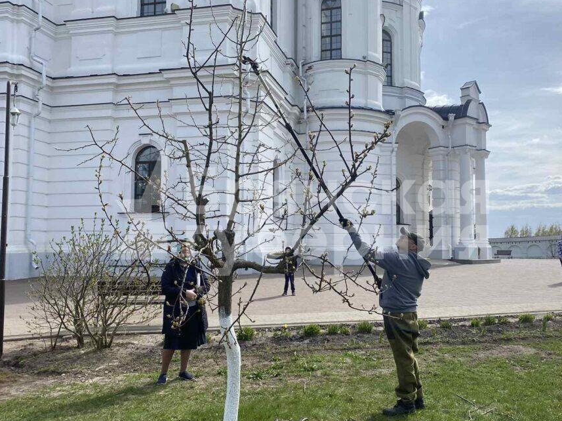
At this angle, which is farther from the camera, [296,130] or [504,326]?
[296,130]

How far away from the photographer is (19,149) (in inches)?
709

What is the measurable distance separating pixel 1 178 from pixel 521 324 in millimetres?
16875

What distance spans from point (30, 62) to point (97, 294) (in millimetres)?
14126

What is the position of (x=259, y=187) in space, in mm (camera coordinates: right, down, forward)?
(-720, -784, 16996)

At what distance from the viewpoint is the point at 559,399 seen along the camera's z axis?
517cm

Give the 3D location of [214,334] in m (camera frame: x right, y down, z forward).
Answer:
(-1.10, 2.07, 8.46)

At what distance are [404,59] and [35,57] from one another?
63.9 feet

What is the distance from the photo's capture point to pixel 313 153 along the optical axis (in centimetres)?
418

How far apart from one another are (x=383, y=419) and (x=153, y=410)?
2.31 metres

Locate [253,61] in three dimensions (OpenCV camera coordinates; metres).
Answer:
(-0.28, -1.53, 5.18)

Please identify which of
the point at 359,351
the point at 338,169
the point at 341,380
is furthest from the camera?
the point at 338,169

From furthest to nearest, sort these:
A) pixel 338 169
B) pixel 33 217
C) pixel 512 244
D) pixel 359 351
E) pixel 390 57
1. pixel 512 244
2. pixel 390 57
3. pixel 338 169
4. pixel 33 217
5. pixel 359 351

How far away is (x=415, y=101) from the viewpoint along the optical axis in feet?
95.0

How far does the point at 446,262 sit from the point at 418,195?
5501 mm

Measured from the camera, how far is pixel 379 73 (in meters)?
22.8

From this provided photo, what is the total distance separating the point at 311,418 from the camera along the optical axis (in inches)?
189

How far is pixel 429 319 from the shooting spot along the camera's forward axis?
9.22 meters

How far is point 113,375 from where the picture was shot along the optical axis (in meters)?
6.51

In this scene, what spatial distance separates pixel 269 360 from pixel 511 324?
464cm

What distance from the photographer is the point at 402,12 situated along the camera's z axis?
29.0 m

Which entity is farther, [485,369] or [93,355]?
[93,355]

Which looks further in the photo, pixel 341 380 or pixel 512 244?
pixel 512 244
